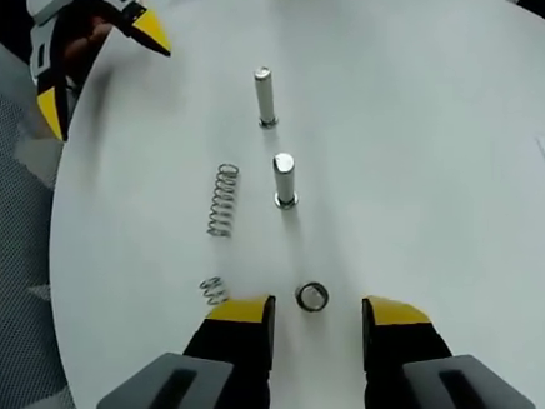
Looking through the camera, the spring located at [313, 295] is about 17.2 cm away.
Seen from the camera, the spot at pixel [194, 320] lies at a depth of 17.2 cm.
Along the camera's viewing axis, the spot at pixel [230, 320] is 9.2 cm out.
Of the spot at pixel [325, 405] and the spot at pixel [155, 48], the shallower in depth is the spot at pixel [325, 405].
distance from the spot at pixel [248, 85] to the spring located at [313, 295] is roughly 19.5 cm
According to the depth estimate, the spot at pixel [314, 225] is 18.8 cm from the camera.
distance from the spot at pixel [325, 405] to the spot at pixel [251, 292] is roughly 9.9 cm
